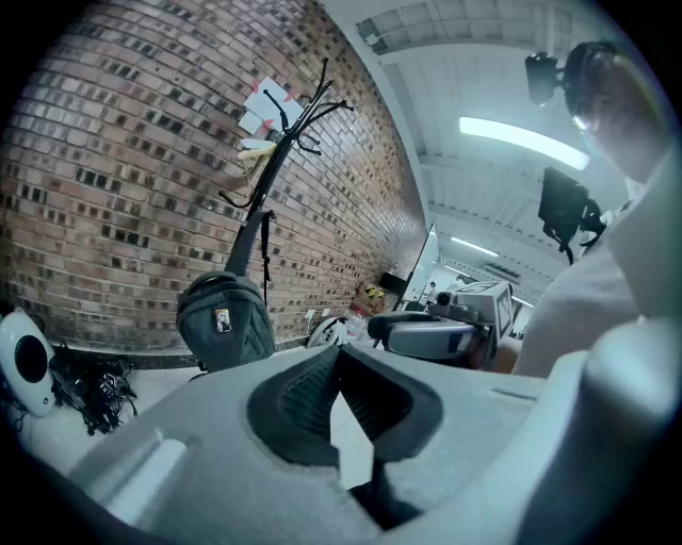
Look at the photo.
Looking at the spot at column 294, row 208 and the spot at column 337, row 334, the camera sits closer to the spot at column 294, row 208.
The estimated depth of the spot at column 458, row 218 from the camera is 3.11 m.
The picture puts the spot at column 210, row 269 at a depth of 0.68 m.
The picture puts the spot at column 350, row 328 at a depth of 1.70 m.
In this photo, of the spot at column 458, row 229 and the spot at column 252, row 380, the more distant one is the spot at column 458, row 229.
